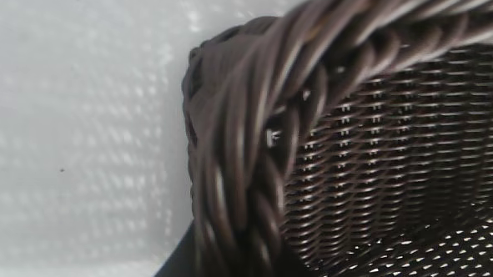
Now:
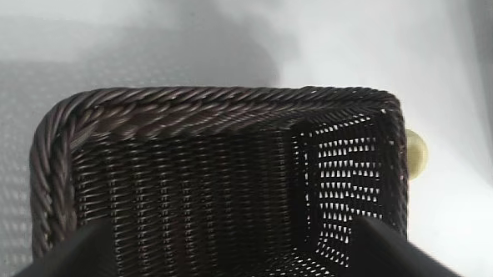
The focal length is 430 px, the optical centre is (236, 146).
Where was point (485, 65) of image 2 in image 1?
out of view
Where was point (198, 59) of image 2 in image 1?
out of view
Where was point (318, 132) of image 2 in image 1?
out of view
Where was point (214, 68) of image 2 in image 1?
out of view
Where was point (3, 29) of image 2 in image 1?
out of view
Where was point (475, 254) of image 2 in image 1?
out of view
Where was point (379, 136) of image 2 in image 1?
out of view
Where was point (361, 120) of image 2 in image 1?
out of view
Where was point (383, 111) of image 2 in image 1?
out of view
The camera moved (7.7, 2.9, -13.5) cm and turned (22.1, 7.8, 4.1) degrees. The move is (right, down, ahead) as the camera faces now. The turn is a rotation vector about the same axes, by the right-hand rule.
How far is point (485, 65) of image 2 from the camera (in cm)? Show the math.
Match in image 1: out of view, so can't triangulate
Depth by eye ≈ 64.9 cm
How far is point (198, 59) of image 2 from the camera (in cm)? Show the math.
Match in image 1: out of view, so can't triangulate
Depth by eye ≈ 37.7 cm
